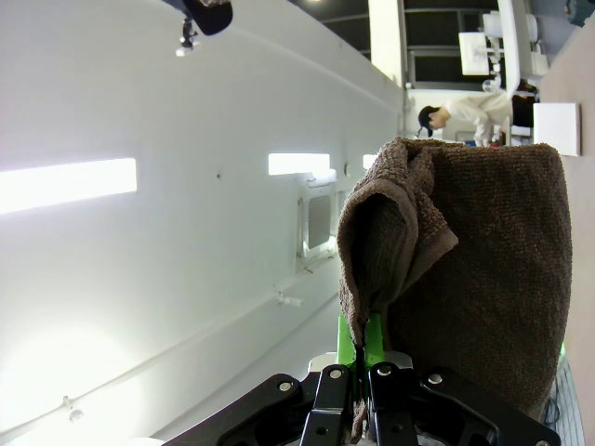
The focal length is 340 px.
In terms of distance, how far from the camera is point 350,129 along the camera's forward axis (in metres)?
3.795

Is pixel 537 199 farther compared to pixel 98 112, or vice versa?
pixel 98 112

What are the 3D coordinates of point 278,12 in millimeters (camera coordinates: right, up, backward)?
(-119, 1869, -2450)

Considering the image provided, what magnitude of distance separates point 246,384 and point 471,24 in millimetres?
6428

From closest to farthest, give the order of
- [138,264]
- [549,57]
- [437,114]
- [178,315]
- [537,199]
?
[537,199] → [138,264] → [178,315] → [437,114] → [549,57]

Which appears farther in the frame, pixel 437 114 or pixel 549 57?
pixel 549 57

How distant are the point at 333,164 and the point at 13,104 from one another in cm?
296.7

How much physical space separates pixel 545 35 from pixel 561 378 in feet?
14.730

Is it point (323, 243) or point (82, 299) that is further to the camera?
point (323, 243)

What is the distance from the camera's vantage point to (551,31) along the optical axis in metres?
2.587

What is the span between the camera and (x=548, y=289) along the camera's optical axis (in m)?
0.118

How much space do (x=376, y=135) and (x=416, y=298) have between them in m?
4.753

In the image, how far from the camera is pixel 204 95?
6.384ft

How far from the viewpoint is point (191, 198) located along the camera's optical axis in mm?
1968

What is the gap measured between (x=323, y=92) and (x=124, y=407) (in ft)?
10.429

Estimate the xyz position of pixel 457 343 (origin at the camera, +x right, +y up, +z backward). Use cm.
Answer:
(7.1, -4.7, -12.9)

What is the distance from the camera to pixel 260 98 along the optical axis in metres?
2.404

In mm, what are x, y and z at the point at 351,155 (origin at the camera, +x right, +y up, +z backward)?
(701, 918, -3894)

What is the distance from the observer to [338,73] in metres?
3.447

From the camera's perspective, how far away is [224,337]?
229.9cm

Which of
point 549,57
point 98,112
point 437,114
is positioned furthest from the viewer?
point 549,57

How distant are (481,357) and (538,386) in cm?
4.0

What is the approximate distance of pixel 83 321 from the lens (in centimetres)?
140.7
